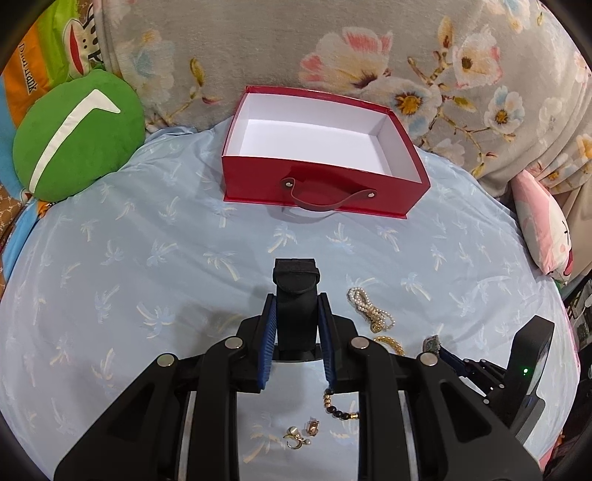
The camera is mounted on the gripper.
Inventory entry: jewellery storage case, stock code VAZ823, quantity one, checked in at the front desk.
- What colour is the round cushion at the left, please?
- Green with a white stripe
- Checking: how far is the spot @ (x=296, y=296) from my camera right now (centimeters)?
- ~10.8 centimeters
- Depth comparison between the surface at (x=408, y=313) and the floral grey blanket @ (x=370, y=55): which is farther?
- The floral grey blanket @ (x=370, y=55)
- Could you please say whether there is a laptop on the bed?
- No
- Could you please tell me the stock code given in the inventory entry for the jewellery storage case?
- VAZ823
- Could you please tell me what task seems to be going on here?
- Putting jewellery into a box
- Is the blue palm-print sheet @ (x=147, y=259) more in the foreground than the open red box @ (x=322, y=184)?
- Yep
